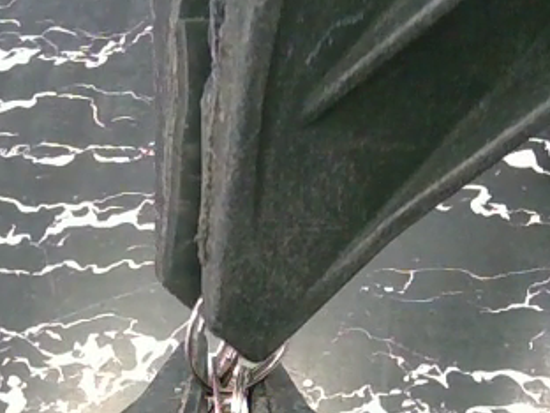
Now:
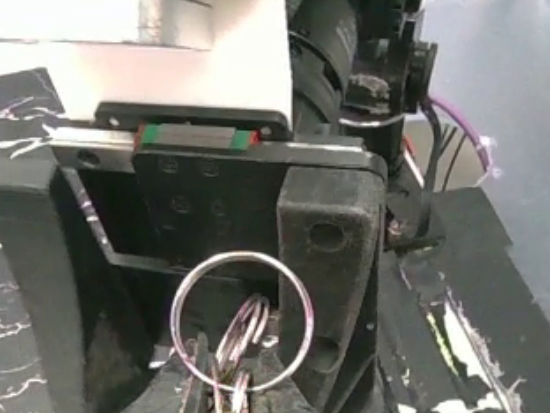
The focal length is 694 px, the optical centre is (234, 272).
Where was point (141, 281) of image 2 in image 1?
moved
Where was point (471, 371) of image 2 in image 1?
out of view
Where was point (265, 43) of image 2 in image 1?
out of view
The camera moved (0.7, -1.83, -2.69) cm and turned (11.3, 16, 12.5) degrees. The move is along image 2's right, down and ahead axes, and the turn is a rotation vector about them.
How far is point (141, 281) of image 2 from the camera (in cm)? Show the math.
Match in image 1: it moved, so can't triangulate
Estimated depth ≈ 20.4 cm
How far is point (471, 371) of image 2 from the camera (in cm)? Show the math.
Match in image 1: out of view, so can't triangulate
Estimated depth ≈ 44.1 cm
